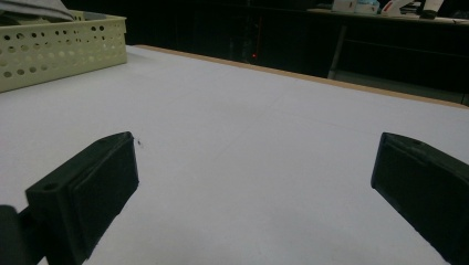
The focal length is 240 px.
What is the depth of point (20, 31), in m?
0.32
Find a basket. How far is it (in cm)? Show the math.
Position in the image: (49, 50)
Endpoints: (55, 24), (67, 75)
Apparent span = sqrt((67 - 55)^2 + (75 - 24)^2) = 52 px
True span: about 7.7 cm
Distance = focal length * true span / apparent span = 240 * 7.7 / 52 = 35.5 cm
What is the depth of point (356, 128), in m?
0.29
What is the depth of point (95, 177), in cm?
6.3
